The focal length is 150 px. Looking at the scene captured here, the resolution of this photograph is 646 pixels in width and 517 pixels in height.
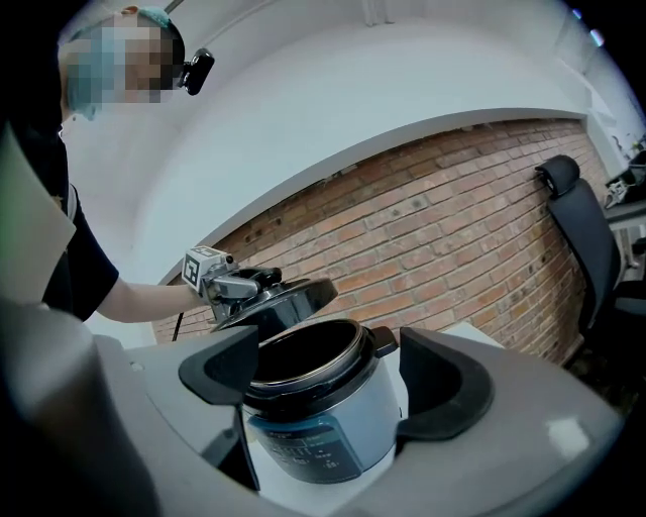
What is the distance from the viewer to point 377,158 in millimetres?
535

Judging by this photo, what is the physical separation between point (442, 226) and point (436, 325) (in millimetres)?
345

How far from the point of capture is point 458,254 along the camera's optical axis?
42.7 cm

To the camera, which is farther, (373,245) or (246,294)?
(373,245)

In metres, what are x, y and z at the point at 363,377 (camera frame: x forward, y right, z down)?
(0.153, 0.047, 0.150)

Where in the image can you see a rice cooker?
(317, 425)

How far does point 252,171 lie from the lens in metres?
0.538

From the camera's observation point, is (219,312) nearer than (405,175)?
Yes

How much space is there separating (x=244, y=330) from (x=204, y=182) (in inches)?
37.29

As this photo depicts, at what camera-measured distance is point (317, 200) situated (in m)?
0.602

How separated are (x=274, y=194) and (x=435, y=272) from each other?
0.643 meters

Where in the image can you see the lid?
[287, 298]

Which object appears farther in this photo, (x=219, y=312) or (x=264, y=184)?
(x=264, y=184)

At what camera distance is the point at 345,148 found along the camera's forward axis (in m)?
0.431

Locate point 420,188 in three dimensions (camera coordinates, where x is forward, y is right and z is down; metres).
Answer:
(0.482, 0.350, -0.240)

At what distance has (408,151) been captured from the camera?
0.498 meters

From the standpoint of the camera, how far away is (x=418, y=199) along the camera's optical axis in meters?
0.483

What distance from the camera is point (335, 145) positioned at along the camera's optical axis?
1.436 feet

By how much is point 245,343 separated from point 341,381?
0.454 ft
